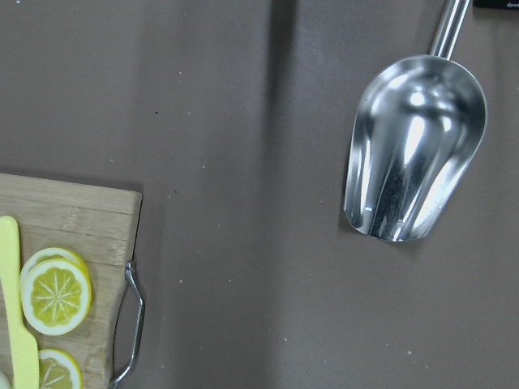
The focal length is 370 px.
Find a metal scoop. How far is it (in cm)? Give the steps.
Pixel: (420, 121)
Edge pixels: (357, 108), (483, 129)
Size in the image = √((483 - 357)² + (129 - 108)²) = 128 px
Real size ≈ 9.6 cm
Distance from the camera = focal length × real size / size in the image = 370 × 9.6 / 128 = 27.8 cm
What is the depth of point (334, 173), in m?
0.33
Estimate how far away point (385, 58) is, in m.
0.34
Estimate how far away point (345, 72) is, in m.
0.34
